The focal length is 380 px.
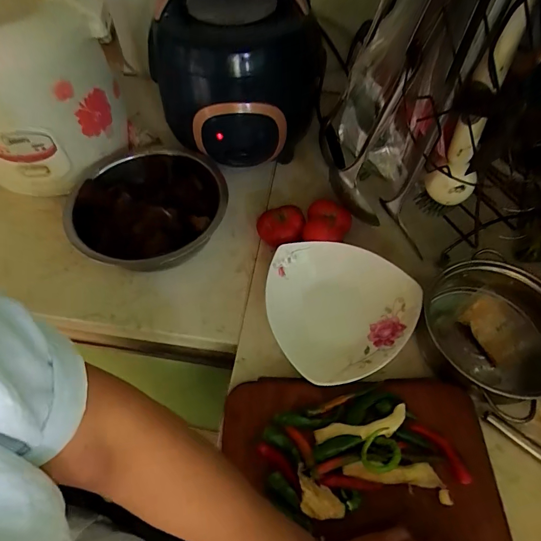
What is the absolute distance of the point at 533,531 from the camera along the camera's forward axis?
1.254 ft

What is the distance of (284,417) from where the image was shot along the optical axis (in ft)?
1.313

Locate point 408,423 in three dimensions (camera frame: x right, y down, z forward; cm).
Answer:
(14.9, 16.5, 40.7)

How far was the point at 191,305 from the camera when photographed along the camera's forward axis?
516 mm

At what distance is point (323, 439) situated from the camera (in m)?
0.394

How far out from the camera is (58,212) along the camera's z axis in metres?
0.609

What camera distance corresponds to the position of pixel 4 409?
166 mm

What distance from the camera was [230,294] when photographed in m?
0.533

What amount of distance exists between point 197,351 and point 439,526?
0.346 metres

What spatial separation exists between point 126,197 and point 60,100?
145 mm

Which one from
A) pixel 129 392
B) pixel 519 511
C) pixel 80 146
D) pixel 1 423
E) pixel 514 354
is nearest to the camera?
pixel 1 423

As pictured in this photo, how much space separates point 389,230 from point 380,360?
0.198 meters

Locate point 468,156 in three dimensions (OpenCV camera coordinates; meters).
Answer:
(0.225, -0.129, 0.429)

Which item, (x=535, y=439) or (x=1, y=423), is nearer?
(x=1, y=423)

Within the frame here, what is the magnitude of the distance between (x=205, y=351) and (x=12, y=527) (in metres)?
0.374

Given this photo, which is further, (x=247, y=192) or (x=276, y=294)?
(x=247, y=192)

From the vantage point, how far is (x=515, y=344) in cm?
47.3

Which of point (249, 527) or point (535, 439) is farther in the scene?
point (535, 439)

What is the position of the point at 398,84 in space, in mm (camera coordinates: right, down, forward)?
(142, -206, 420)

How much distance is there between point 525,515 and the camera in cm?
39.1

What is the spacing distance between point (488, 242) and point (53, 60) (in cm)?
63.3

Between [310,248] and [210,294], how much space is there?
6.03 inches

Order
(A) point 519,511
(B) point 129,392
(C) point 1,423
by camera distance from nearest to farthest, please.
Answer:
(C) point 1,423
(B) point 129,392
(A) point 519,511
